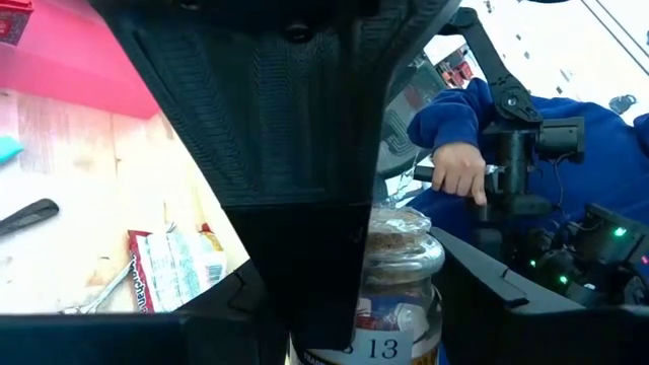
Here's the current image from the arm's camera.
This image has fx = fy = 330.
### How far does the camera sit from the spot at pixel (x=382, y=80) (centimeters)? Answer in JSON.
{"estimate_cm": 4}

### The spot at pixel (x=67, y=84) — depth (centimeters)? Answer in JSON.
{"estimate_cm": 37}

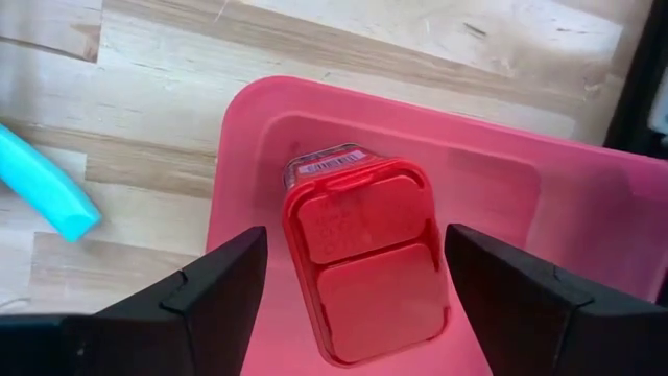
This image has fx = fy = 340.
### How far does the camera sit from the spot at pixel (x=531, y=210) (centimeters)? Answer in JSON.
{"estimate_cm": 20}

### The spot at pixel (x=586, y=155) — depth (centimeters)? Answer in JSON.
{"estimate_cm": 20}

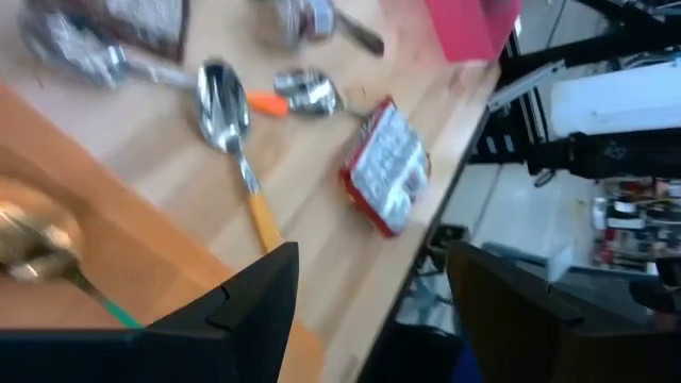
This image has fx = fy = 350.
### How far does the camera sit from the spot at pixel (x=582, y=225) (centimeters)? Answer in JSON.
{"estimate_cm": 531}

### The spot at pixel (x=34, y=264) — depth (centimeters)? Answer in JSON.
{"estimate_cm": 18}

